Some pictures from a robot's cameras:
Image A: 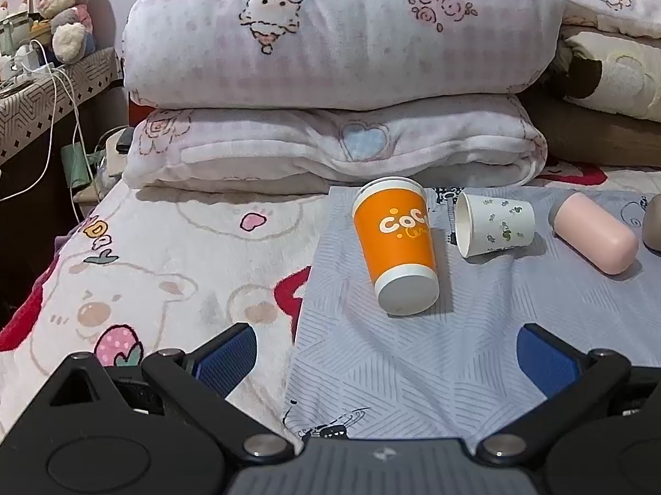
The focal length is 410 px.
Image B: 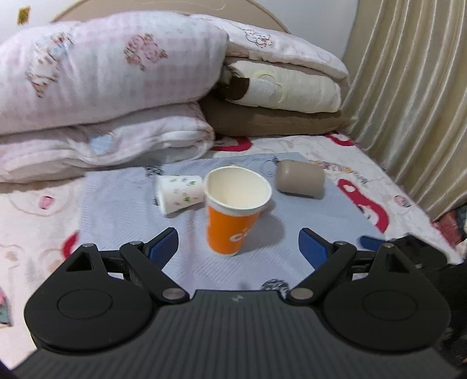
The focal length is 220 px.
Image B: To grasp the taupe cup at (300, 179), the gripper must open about 7.9 centimetres.
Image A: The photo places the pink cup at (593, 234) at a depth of 42.4 centimetres.
